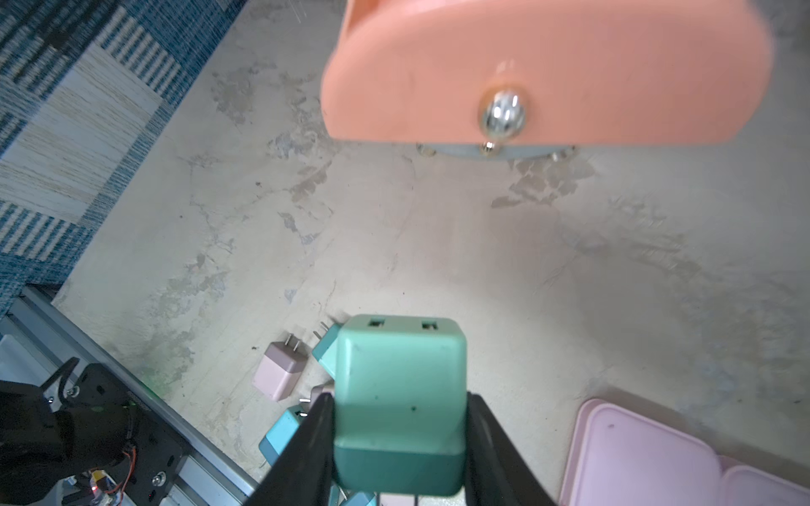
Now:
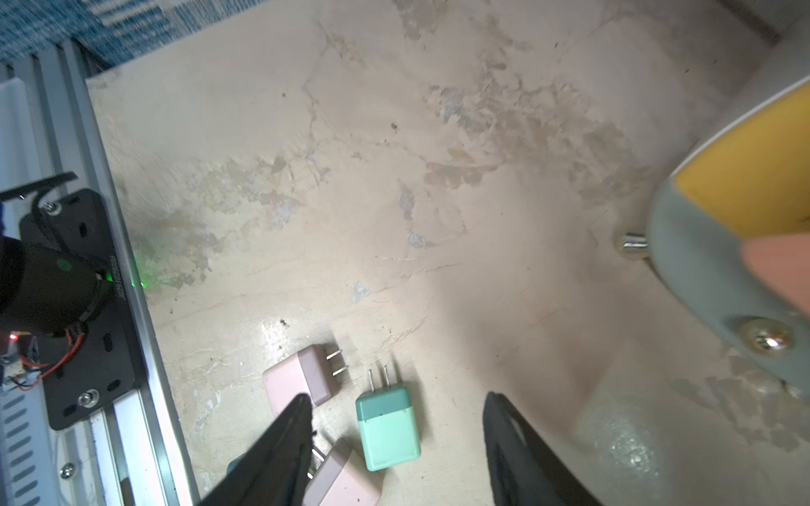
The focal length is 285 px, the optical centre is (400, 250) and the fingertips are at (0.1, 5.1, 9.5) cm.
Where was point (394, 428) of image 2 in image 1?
[339, 349]
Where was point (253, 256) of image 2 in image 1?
[215, 324]
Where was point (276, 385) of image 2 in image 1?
[263, 381]
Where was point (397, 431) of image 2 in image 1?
[341, 349]
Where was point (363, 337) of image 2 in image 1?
[305, 319]
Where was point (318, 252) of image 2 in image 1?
[252, 291]
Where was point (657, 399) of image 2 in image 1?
[488, 220]
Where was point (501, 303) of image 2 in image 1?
[374, 236]
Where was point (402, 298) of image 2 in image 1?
[316, 278]
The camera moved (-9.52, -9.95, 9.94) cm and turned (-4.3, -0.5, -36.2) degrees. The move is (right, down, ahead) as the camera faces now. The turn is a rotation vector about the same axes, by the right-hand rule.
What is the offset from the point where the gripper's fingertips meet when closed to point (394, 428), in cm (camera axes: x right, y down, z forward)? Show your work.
Same point in image 1: (339, 349)
Lens distortion: small
With the camera's turn undone = (339, 349) rotated by (4.3, 0.5, 36.2) degrees = (303, 274)
Shift in y = 274 − 428 = -154 px
Pixels from centre = 274 − 250 = 24 px
Depth = (focal length × move down − pixels from centre × move ahead) / shift = (285 × (-9.95) − 24 × 9.94) / (-154) = (-2835.75 − 238.56) / (-154) = -3074.31 / (-154) = 20.0 cm
Right of the camera ≈ -0.4 cm
Down from the camera ≈ 11.7 cm
From the fingertips = (right, down, depth) − fingertips = (-0.4, 11.7, 20.0) − (0.1, 5.1, 9.5) = (-0.5, 6.6, 10.5) cm
Between the fingers? no
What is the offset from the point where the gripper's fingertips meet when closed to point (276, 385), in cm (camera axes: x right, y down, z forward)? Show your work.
Same point in image 1: (263, 381)
Lens distortion: small
With the camera's turn undone = (263, 381) rotated by (4.3, 0.5, 36.2) degrees = (225, 255)
Shift in y = 255 − 385 = -130 px
Pixels from centre = 255 − 250 = 5 px
Depth = (focal length × move down − pixels from centre × move ahead) / shift = (285 × (-9.95) − 5 × 9.94) / (-130) = (-2835.75 − 49.7) / (-130) = -2885.45 / (-130) = 22.2 cm
Right of the camera ≈ -9.7 cm
Down from the camera ≈ 9.8 cm
From the fingertips = (right, down, depth) − fingertips = (-9.7, 9.8, 22.2) − (0.1, 5.1, 9.5) = (-9.8, 4.7, 12.7) cm
Between the fingers? no
